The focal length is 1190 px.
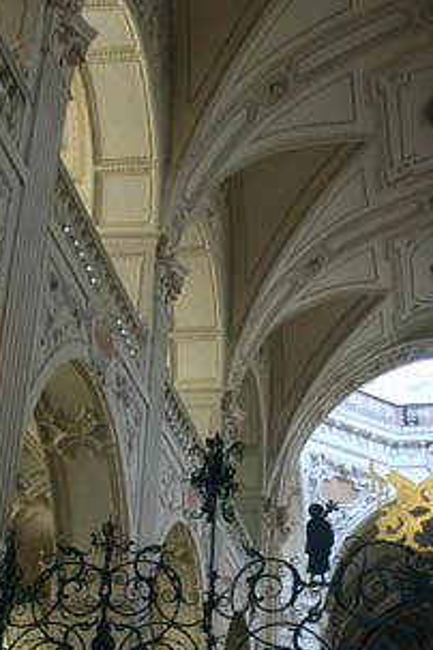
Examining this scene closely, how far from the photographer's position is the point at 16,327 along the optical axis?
8.74 m

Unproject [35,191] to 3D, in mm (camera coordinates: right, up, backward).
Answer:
(-1370, 999, -9353)

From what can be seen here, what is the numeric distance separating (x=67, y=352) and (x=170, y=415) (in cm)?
425

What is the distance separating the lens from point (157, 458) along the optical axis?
42.9ft

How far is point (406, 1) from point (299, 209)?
11.8 feet

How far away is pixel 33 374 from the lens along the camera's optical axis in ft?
30.8

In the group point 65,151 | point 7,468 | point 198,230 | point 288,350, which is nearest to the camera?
point 7,468

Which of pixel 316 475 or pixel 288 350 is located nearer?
pixel 288 350

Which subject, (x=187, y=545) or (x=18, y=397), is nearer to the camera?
(x=18, y=397)

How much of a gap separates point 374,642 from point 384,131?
11.7 m

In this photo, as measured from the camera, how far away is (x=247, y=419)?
20.2 m

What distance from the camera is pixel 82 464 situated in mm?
11807

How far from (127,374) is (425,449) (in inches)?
608

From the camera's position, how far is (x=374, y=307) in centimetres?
1949

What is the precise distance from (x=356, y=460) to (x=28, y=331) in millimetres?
17481

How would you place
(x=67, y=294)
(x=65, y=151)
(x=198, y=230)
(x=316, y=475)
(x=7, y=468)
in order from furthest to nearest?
1. (x=316, y=475)
2. (x=198, y=230)
3. (x=65, y=151)
4. (x=67, y=294)
5. (x=7, y=468)

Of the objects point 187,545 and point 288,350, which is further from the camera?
point 288,350

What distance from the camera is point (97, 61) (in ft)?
42.0

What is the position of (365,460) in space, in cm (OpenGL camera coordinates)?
(325, -294, -2581)

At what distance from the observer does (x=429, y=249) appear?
730 inches

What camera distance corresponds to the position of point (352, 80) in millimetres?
14827

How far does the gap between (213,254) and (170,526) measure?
4039mm

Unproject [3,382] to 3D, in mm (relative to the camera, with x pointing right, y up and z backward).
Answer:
(-1476, -409, -8411)
